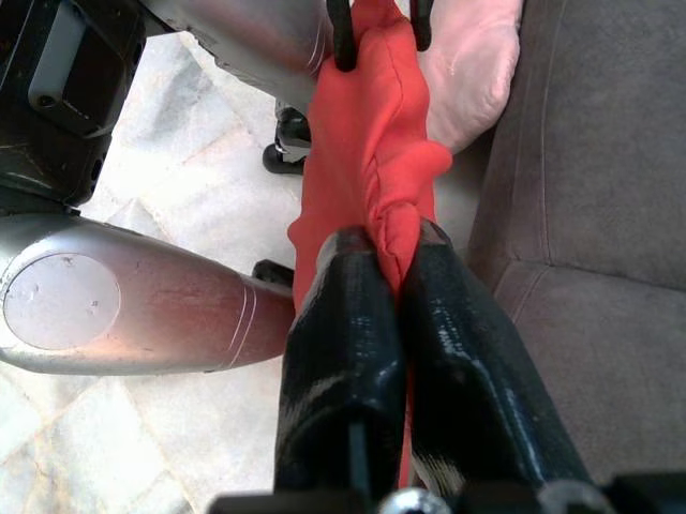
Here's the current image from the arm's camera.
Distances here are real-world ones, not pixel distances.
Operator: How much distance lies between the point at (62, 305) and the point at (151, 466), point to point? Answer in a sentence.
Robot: The distance from the point at (62, 305) to the point at (151, 466) is 67.6 centimeters.
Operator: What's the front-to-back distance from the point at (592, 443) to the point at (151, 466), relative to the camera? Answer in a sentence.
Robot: Subtracting the depth of the point at (592, 443) from that of the point at (151, 466) gives 42.8 centimeters.
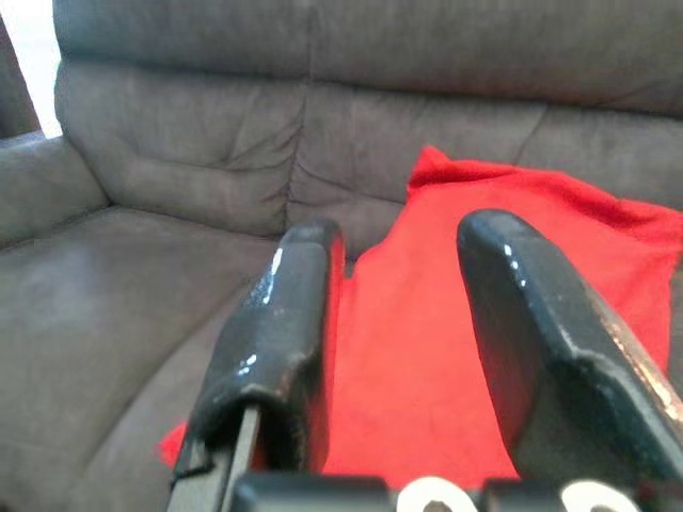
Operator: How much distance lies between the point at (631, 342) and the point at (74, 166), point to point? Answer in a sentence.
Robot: The distance from the point at (631, 342) to the point at (74, 166) is 109.4 centimeters.
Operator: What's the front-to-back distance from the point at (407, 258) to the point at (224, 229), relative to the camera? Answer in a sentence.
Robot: Subtracting the depth of the point at (407, 258) from that of the point at (224, 229) gives 34.7 centimeters.
